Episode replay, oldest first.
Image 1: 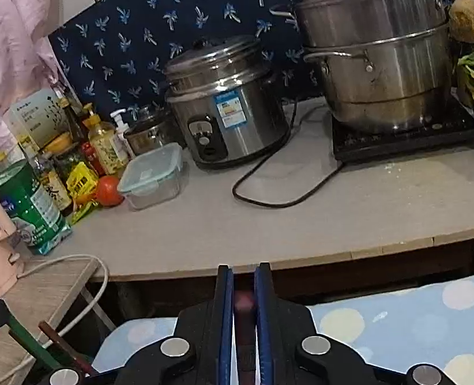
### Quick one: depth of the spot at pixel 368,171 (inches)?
23.7 inches

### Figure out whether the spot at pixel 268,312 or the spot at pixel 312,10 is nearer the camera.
the spot at pixel 268,312

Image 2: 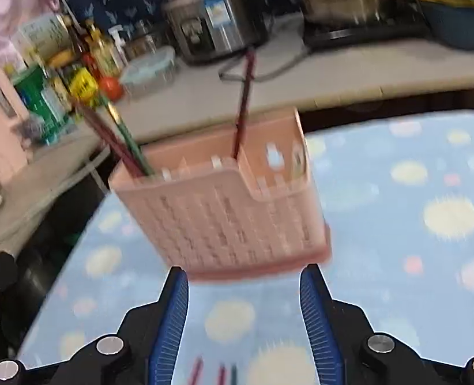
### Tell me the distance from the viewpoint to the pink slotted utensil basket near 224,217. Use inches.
12.7 inches

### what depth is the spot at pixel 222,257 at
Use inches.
14.2 inches

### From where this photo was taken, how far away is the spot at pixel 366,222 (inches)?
14.6 inches

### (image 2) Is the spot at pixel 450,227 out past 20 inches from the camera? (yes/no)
no

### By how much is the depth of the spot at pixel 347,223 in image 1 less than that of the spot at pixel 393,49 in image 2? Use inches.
5.5 inches

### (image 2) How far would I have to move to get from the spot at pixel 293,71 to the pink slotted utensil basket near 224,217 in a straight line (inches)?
18.7 inches

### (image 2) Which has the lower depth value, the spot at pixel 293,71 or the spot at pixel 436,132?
the spot at pixel 436,132

